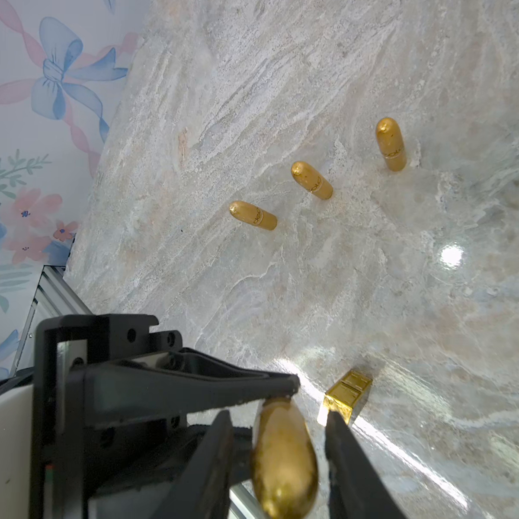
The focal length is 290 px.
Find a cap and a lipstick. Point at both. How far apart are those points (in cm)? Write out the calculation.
Cap: at (285, 490), depth ≈ 7.6 cm
Lipstick: at (281, 443), depth ≈ 8.6 cm
Difference across the image ≈ 0.6 cm
Depth difference = 8.6 - 7.6 = 1.0 cm
Total distance = √(difference across the image² + depth difference²) = √(0.6² + 1.0²) = 1.2 cm
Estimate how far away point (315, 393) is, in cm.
30.3
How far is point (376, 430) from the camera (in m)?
0.27
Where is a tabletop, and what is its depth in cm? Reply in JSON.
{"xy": [471, 134], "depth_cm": 25.4}
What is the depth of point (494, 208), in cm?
24.2
